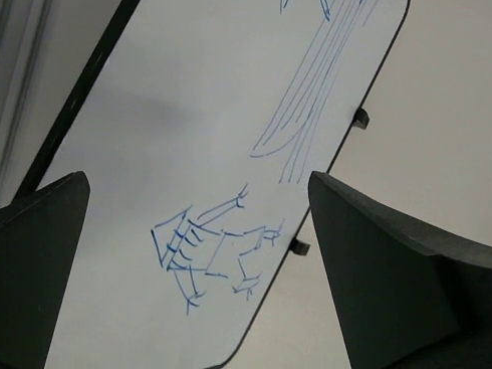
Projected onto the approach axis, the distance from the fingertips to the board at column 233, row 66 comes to 3.9 inches.
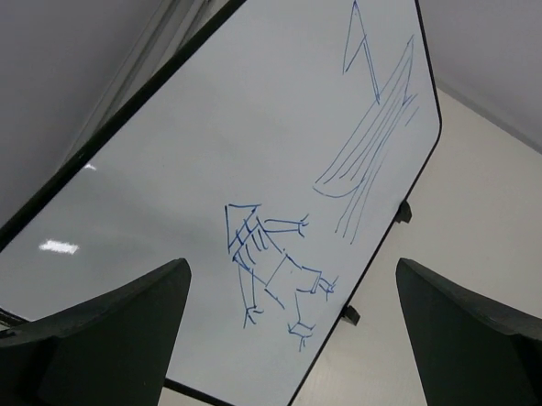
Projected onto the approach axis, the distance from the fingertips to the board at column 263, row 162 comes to 4.8 inches.
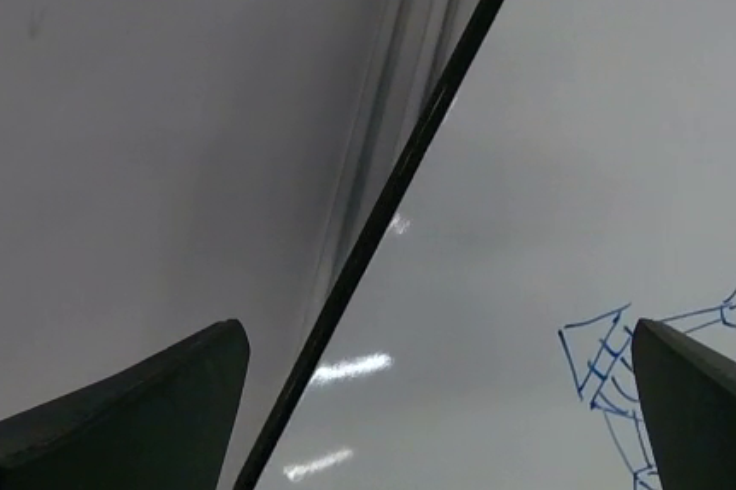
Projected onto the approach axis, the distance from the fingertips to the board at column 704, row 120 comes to 4.7 inches.
